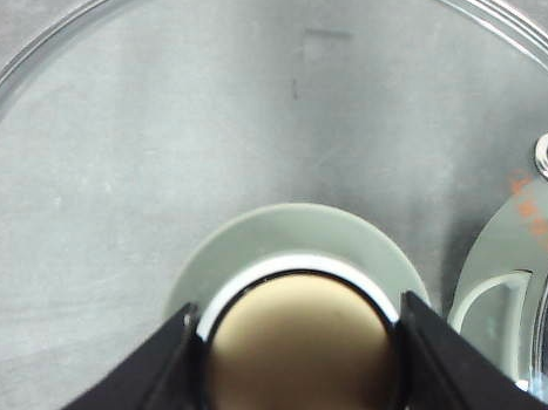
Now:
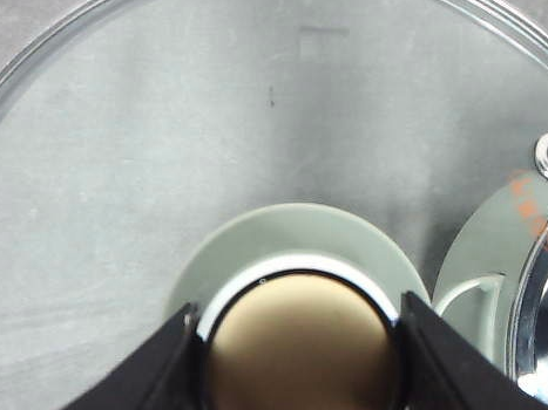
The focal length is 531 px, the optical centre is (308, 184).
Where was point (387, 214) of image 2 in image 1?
[409, 209]
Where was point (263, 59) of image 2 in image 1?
[286, 51]
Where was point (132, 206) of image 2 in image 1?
[154, 197]
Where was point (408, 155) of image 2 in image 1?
[431, 150]
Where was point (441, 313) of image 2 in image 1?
[465, 310]
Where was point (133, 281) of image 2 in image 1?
[154, 271]
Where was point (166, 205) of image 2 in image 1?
[187, 196]
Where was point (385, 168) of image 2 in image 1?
[407, 162]
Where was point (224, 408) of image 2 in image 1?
moved
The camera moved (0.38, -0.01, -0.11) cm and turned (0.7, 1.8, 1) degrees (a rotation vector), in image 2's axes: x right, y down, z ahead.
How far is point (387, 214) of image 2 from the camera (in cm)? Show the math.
In image 1: (409, 209)
Lens distortion: small
With the camera's turn undone = (409, 209) rotated by (-0.7, -1.8, -1) degrees = (392, 214)
Parallax in x = 392 − 387 = 5 px, too small to triangulate
Estimated depth ≈ 42.3 cm
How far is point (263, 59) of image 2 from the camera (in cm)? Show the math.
In image 1: (286, 51)
Lens distortion: small
With the camera's turn undone = (286, 51) rotated by (-0.7, -1.8, -1) degrees = (267, 58)
Parallax in x = 267 − 263 = 4 px, too small to triangulate
Estimated depth ≈ 42.0 cm
